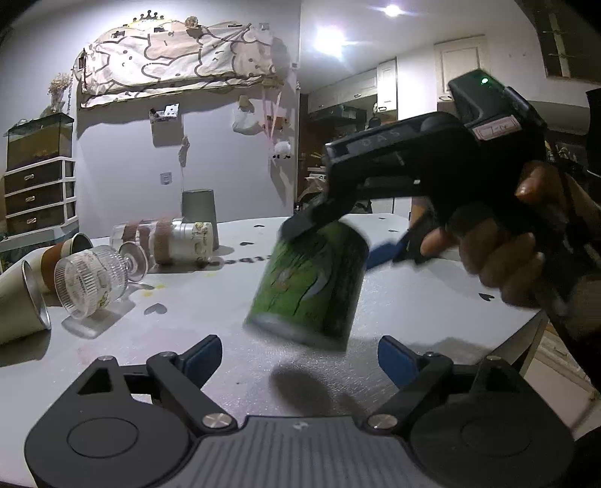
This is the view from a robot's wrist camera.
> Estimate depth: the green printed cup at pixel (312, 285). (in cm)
about 15.1 cm
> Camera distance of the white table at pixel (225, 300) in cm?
about 32.4 cm
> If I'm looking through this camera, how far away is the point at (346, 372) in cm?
about 21.3 cm
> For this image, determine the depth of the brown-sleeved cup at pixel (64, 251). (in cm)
about 27.9 cm
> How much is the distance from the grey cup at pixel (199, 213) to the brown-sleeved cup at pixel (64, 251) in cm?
about 25.6 cm
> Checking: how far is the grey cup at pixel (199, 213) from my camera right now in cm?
about 48.1 cm
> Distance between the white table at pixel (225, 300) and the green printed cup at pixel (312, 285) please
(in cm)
about 19.8 cm
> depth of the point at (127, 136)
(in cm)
about 100.0 cm
